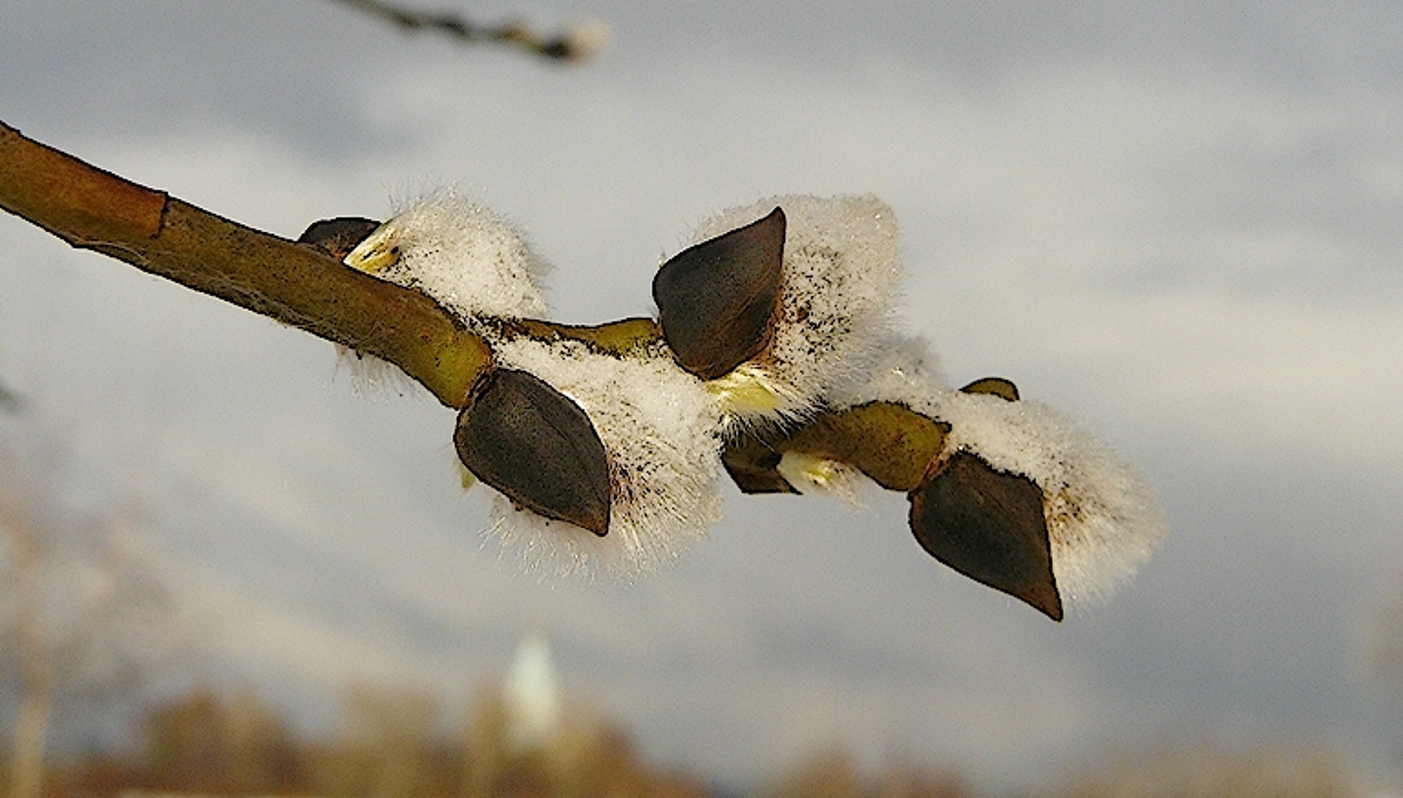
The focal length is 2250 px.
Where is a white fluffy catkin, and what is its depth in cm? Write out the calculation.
Pixel: (1045, 455)
Endpoints: (888, 353), (1148, 557)
Apparent size = sqrt((1148 - 888)**2 + (557 - 353)**2) = 330 px
Actual size ~ 1.8 cm
Distance = focal length * actual size / apparent size = 2250 * 1.8 / 330 = 12.3 cm
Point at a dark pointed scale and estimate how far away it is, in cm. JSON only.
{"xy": [722, 296], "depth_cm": 10.8}
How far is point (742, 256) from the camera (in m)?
0.109
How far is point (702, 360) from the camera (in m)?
0.109
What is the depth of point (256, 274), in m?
0.103
